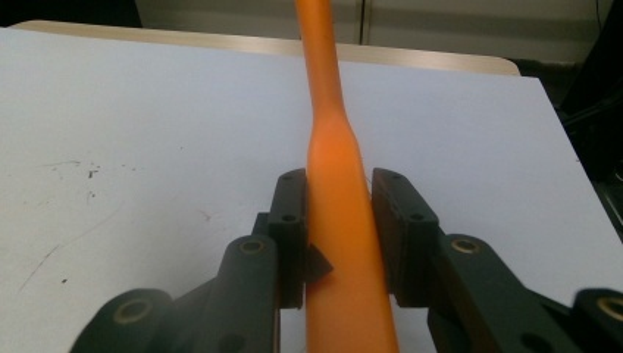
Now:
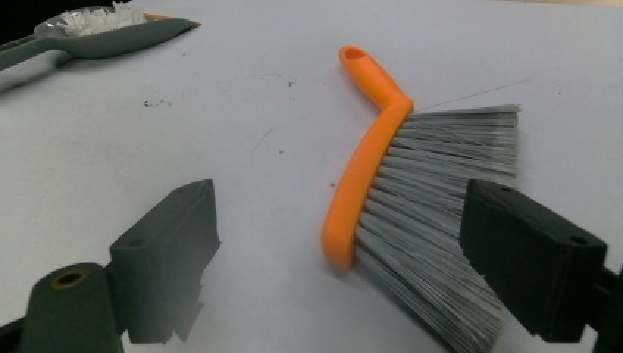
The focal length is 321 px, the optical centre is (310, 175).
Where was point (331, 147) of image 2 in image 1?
[133, 260]
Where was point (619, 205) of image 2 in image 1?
hidden
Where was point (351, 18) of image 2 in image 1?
[174, 80]
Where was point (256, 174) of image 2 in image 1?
[23, 323]
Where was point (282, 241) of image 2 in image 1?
out of view
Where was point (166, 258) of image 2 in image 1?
on the gripper
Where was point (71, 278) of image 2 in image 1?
on the gripper
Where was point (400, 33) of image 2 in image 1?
[223, 97]
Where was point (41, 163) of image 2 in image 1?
out of view
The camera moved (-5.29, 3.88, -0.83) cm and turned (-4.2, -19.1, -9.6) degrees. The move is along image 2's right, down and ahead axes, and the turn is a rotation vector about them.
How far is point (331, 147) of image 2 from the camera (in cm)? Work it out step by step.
Same point in image 1: (133, 260)
Lens distortion: small
With the camera's turn undone = (133, 260) rotated by (4.2, 19.1, 9.6) degrees = (248, 209)
Disparity in x = 248 - 331 = -83 px
Pixels from centre = 248 - 310 = -62 px
Depth = (focal length × move right - pixels from centre × move ahead) / disparity = (321 × (-5.29) - (-62) × (-0.83)) / (-83) = (-1698.09 - 51.46) / (-83) = -1749.55 / (-83) = 21.1 cm
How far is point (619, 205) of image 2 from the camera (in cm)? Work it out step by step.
Same point in image 1: hidden, so can't triangulate
Depth ≈ 14.8 cm
